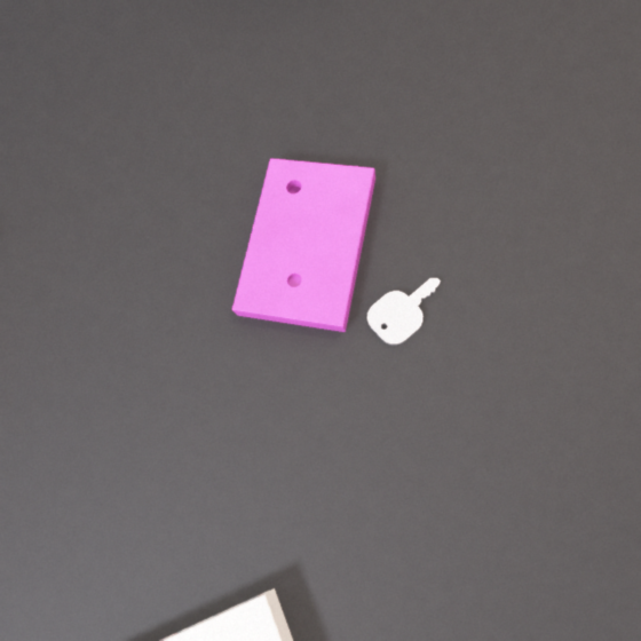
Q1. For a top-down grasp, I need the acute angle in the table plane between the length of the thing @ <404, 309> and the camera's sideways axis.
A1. about 40°

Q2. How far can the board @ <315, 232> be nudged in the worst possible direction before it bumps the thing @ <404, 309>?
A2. about 0.4 inches

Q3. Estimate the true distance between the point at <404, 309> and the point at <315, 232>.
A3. about 2.6 inches

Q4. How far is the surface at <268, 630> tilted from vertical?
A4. about 90°

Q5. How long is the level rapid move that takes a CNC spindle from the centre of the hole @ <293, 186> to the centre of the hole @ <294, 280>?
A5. about 2.3 inches

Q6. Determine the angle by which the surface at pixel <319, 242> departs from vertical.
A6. about 90°

